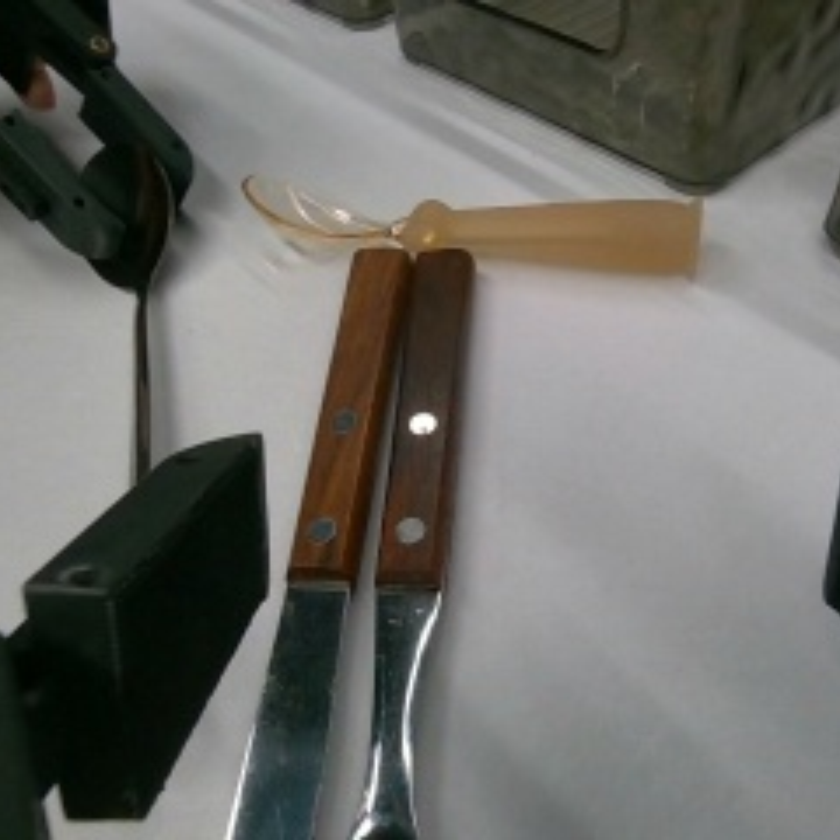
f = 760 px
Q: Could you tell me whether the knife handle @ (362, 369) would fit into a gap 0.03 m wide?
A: Yes
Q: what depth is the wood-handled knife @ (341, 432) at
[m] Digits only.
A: 0.165
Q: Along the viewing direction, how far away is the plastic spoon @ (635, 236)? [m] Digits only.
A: 0.195
